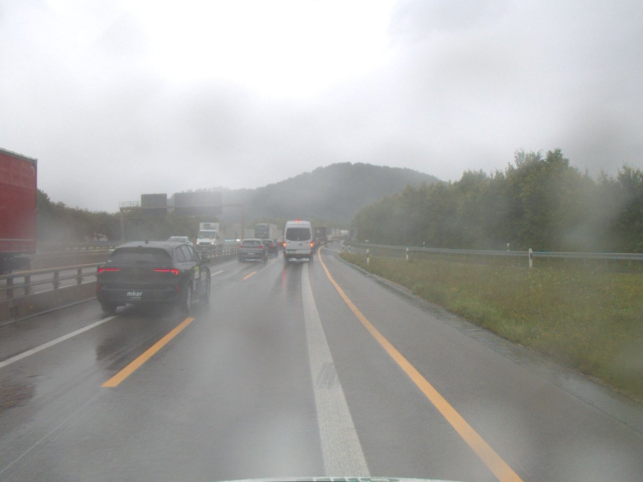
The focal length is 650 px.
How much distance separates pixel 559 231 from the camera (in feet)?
162

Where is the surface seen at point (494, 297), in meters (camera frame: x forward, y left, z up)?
(16.98, -4.50, -1.39)

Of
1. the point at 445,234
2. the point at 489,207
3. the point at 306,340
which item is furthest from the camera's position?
the point at 445,234

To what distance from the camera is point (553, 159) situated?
54461 mm

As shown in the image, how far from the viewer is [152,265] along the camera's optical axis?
12143 mm

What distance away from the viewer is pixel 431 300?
1730 cm

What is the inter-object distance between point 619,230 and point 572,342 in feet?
115

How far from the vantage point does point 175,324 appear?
12.1 m

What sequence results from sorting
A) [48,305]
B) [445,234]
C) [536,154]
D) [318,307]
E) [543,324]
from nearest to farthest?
1. [543,324]
2. [48,305]
3. [318,307]
4. [536,154]
5. [445,234]

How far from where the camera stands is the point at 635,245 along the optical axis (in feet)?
127

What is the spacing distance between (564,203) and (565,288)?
3055 centimetres

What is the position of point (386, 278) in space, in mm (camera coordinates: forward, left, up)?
(26039, -2596, -1446)

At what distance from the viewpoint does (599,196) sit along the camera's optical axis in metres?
42.5

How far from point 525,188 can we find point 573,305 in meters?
36.5

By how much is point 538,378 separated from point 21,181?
18.3m

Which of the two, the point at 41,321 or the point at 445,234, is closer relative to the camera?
the point at 41,321

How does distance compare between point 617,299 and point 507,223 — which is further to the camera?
point 507,223

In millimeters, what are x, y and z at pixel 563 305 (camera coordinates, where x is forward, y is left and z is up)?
(14145, -5238, -1322)

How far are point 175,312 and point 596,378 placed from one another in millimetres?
7509

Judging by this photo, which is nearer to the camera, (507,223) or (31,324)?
(31,324)

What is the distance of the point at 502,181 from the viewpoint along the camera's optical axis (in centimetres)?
5952

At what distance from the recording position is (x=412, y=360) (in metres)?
8.45

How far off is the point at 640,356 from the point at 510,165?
58.6m
